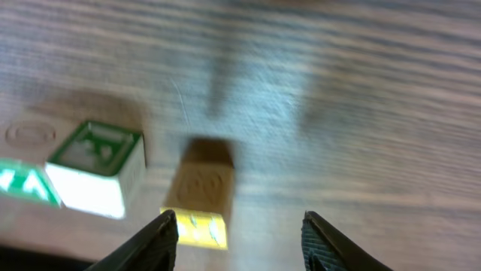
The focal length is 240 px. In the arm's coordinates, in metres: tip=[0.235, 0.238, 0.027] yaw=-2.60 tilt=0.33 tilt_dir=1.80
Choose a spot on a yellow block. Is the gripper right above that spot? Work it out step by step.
Yellow block: pixel (201, 226)
Spot straight below the gripper: (246, 155)
Gap right in the image ≈ -0.017 m
Gap up in the image ≈ -0.015 m
Image right, in the arm's axes = (cos(yaw), sin(yaw)) = (cos(-2.60), sin(-2.60)) = (-0.857, -0.516)
Image up, in the arm's axes = (-sin(yaw), cos(yaw)) = (0.516, -0.857)
Move = gap right × image right + gap up × image up = -0.017 × (-0.857, -0.516) + (-0.015) × (0.516, -0.857) = (0.007, 0.022) m
Target = tip + move = (0.235, 0.238) + (0.007, 0.022) = (0.242, 0.260) m
Distance to move = √(0.007² + 0.022²) = 0.023 m
Lined up (within 0.02 m)? 0.023 ≥ 0.02, so no
